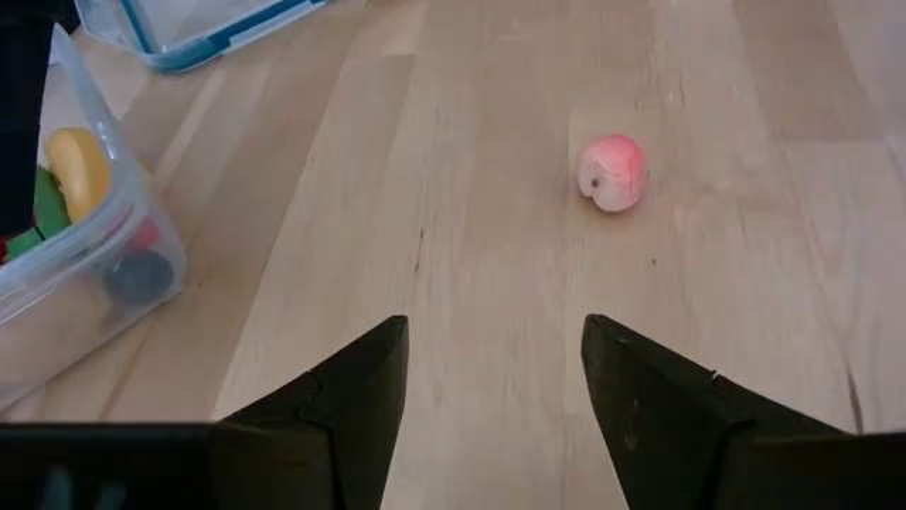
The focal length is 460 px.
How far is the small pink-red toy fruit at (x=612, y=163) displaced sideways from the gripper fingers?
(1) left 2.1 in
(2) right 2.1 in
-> 2
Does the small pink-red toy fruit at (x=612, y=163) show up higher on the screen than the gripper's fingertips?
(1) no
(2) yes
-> 2
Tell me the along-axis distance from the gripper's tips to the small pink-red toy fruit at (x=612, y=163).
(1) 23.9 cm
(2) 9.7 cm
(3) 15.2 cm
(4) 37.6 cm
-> 2
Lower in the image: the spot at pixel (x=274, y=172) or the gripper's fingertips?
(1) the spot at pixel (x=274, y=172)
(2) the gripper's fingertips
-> 2
